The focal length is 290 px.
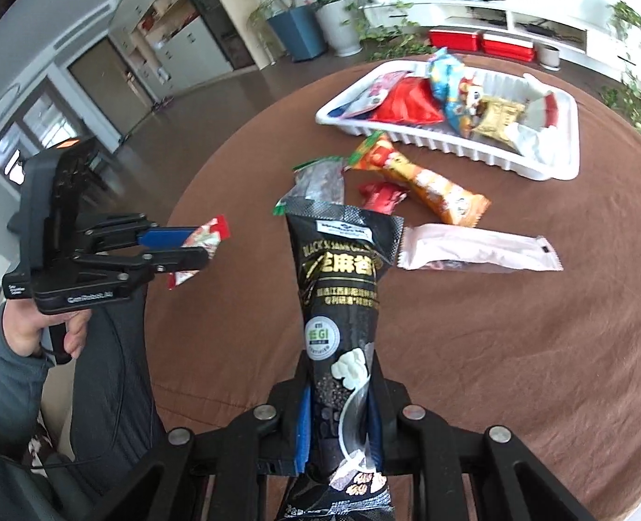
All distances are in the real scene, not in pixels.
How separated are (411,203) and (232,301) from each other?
0.166 m

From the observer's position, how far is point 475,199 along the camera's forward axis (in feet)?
0.600

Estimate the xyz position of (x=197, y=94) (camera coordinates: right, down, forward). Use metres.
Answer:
(-1.638, -2.220, 3.086)

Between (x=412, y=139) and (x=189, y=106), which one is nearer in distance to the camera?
(x=412, y=139)

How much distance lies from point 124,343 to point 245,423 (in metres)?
0.278

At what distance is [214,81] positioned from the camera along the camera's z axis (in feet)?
10.323

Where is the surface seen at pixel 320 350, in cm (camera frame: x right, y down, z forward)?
(0.0, 2.9, 8.8)

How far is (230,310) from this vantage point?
0.729ft

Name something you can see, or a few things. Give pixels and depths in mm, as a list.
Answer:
- long black sesame snack pack (341, 299): 92 mm
- orange pack (425, 184): 200 mm
- red-and-white packet (203, 238): 200 mm
- tray (546, 168): 169 mm
- pale pink pack (476, 254): 164 mm

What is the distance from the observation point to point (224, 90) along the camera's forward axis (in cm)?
262.3

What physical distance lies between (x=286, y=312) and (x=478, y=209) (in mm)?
159

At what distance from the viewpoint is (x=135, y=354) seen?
24.4 cm

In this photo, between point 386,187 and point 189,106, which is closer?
point 386,187

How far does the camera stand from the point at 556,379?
111 millimetres

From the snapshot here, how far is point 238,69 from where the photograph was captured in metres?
2.774

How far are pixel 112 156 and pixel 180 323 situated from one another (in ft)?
16.794

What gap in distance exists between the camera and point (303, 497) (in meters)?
0.066

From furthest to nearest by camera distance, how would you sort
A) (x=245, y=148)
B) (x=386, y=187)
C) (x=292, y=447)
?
1. (x=245, y=148)
2. (x=386, y=187)
3. (x=292, y=447)
